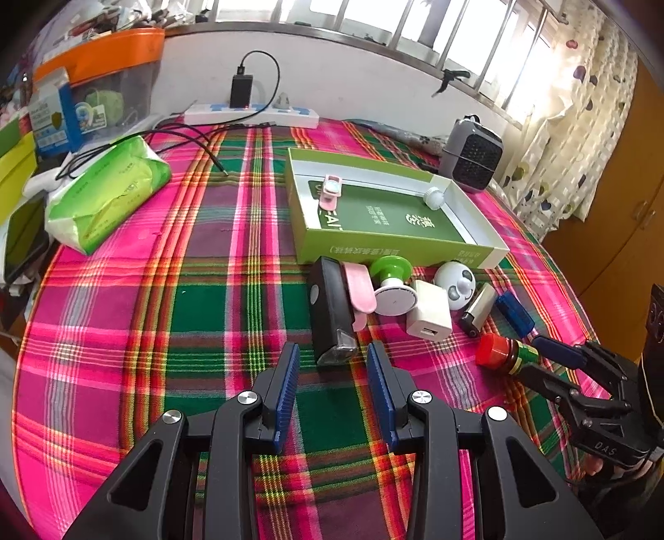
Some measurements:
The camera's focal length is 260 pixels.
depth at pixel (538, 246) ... 38 centimeters
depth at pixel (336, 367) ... 15 centimeters
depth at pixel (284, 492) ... 10 centimeters
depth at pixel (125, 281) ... 14 centimeters
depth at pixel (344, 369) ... 15 centimeters
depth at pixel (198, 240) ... 19 centimeters
